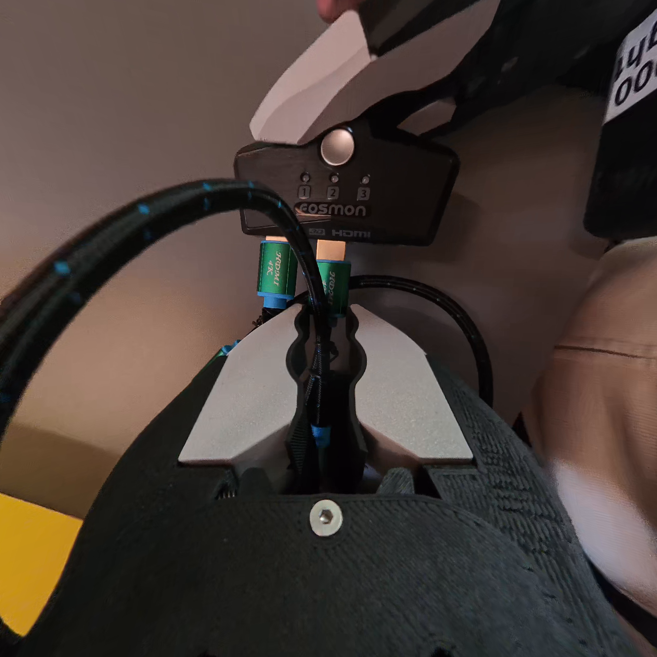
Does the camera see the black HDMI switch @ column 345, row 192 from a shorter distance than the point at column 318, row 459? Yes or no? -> Yes.
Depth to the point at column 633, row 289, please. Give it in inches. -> 6.6
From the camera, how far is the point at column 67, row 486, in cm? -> 16.4
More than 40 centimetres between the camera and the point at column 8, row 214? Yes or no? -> No.
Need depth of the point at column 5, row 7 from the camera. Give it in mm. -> 172
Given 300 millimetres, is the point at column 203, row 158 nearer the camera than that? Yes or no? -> Yes.
